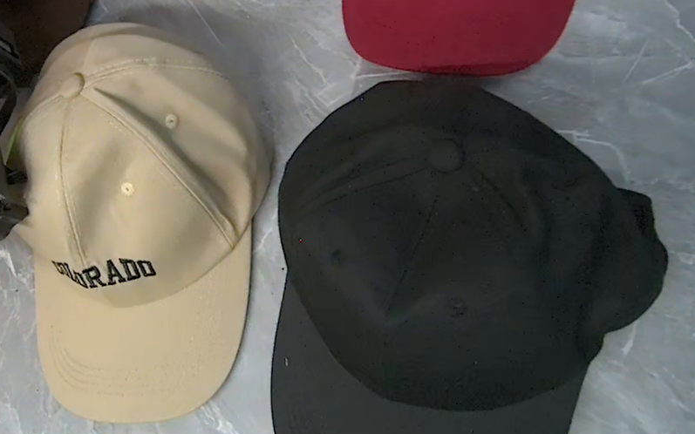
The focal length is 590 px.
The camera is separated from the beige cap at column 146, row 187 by 35 centimeters.
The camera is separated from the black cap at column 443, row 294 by 29 centimeters.
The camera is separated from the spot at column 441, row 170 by 31 centimeters.
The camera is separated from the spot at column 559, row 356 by 30 centimeters.
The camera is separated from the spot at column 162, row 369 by 42 centimeters.
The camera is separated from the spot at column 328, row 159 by 34 centimeters.
